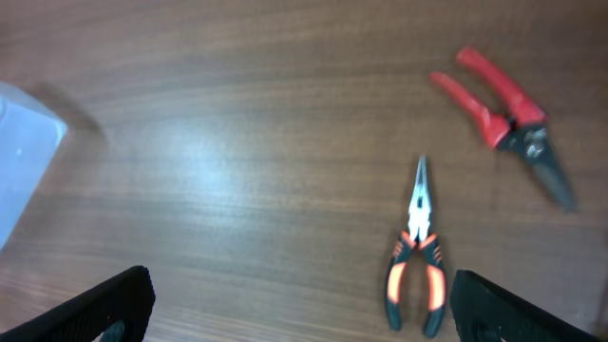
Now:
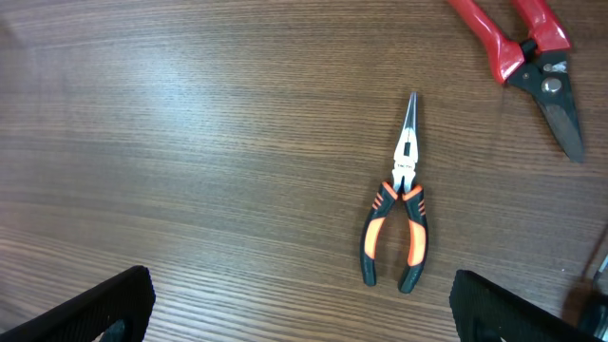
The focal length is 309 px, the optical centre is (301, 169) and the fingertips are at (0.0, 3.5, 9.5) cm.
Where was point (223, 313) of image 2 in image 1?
out of view
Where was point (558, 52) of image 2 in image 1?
[536, 122]
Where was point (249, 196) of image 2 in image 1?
[283, 247]
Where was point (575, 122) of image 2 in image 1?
[561, 177]
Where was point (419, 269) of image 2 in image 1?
[440, 312]
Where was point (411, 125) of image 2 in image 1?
[422, 182]
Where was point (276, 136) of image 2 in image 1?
[308, 194]
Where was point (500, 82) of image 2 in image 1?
[492, 146]
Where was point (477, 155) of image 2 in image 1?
[482, 207]
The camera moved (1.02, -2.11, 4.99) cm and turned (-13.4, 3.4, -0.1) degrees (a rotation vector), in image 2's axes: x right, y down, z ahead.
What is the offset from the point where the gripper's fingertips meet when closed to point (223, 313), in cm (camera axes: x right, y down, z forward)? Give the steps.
Match in image 1: out of view, so can't triangulate
Estimated depth ≈ 31.5 cm
Right of the camera = (x - centre x) · depth / focal length = (223 - 301) · 31.5 / 309 = -8.0 cm
Down from the camera = (y - centre y) · depth / focal length = (313 - 169) · 31.5 / 309 = 14.7 cm
From the fingertips = (right, down, depth) - fingertips = (-8.0, 14.7, 31.5) - (0.0, 3.5, 9.5) = (-8.0, 11.2, 22.0) cm
Between the fingers? no
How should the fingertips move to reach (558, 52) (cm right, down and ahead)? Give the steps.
Match in image 1: (536, 122)
Lens distortion: small
With the camera's turn undone = (536, 122) rotated by (13.4, -3.4, 0.1) degrees = (522, 48)
Disparity in x = 522 - 558 = -36 px
Pixels from centre = 522 - 301 = 221 px
Depth = (focal length · move right - pixels from centre · move ahead) / disparity = (309 · 1.02 - 221 · 4.99) / (-36) = (315.18 - 1102.79) / (-36) = -787.61 / (-36) = 21.9 cm
Right of the camera ≈ 18.5 cm
Down from the camera ≈ -8.4 cm
From the fingertips = (right, down, depth) - fingertips = (18.5, -8.4, 21.9) - (0.0, 3.5, 9.5) = (18.5, -11.9, 12.4) cm
Between the fingers? no
